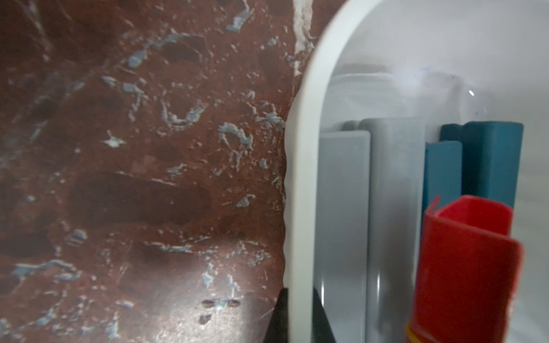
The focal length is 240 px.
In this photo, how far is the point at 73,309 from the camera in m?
0.108

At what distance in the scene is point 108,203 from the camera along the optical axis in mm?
107

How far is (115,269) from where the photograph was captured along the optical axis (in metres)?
0.110

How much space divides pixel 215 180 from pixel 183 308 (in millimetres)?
59

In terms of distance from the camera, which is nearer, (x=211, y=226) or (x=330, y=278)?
(x=330, y=278)

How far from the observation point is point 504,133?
0.355 feet

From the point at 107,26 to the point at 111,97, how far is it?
0.026m

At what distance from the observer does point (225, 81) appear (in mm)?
112

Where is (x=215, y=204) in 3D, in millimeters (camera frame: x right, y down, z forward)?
(-28, 15, 118)

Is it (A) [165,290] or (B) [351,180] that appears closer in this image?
(B) [351,180]

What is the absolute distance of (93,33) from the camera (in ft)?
0.321

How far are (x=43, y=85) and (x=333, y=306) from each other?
0.139 m

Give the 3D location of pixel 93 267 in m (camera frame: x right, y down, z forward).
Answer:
(-0.075, 0.037, 0.108)

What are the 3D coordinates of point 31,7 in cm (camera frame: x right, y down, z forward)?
(-8.8, -5.6, 9.3)

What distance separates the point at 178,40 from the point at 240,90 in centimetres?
3.2

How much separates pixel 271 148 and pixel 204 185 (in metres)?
0.036

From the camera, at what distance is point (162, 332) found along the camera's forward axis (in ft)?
0.390

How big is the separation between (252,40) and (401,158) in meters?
0.086

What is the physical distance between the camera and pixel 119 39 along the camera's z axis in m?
0.100

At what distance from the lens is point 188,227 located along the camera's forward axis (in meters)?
0.116
